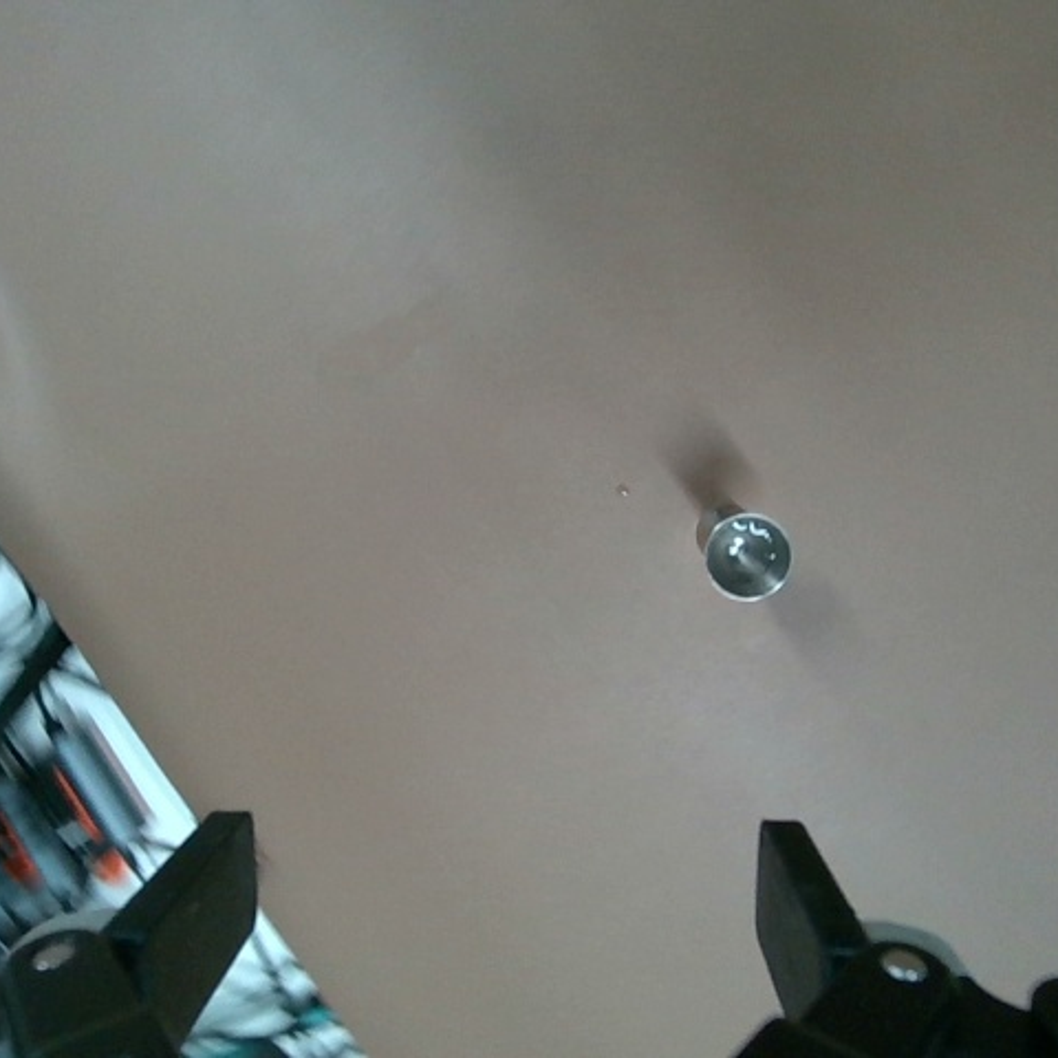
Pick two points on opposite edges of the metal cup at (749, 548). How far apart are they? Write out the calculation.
Real size ≈ 4.6 cm
Edge pixels: (706, 564), (784, 536)
Size in the image = √((784 − 706)² + (564 − 536)²) = 83 px
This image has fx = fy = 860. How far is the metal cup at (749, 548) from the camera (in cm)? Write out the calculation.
Distance = focal length × real size ÷ size in the image = 860 × 4.6 ÷ 83 = 47.7 cm
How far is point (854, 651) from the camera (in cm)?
58.9
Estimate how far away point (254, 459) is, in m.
0.614
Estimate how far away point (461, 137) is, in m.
0.575
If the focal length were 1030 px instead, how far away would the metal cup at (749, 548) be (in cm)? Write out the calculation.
Distance = focal length × real size ÷ size in the image = 1030 × 4.6 ÷ 83 = 57.1 cm
